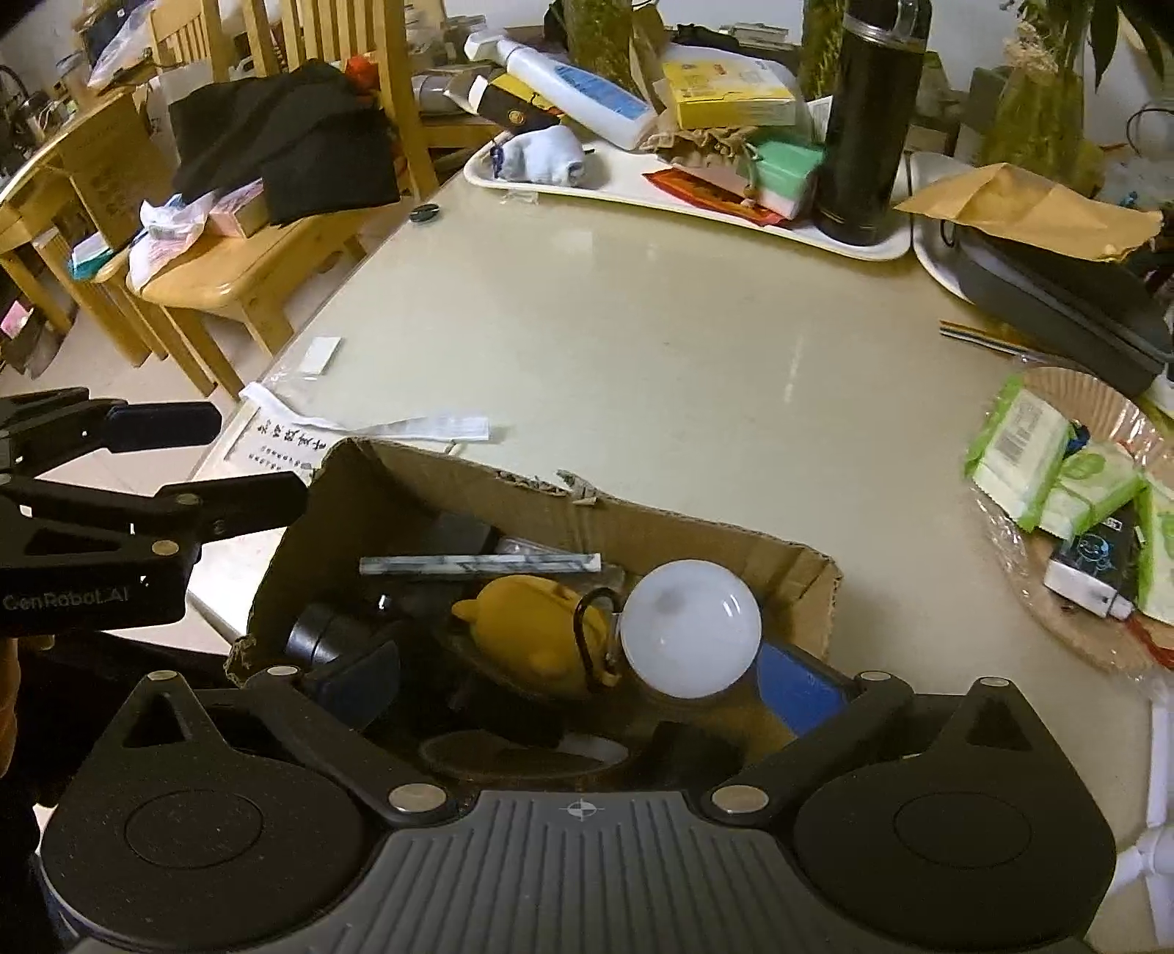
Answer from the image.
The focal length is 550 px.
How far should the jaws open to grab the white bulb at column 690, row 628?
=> 2.1 in
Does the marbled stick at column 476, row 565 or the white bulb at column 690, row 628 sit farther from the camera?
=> the marbled stick
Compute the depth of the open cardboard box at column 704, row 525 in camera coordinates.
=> 8.2 in
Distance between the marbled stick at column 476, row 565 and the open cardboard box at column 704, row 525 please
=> 4.2 in
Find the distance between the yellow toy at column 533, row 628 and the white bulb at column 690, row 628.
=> 2.4 in
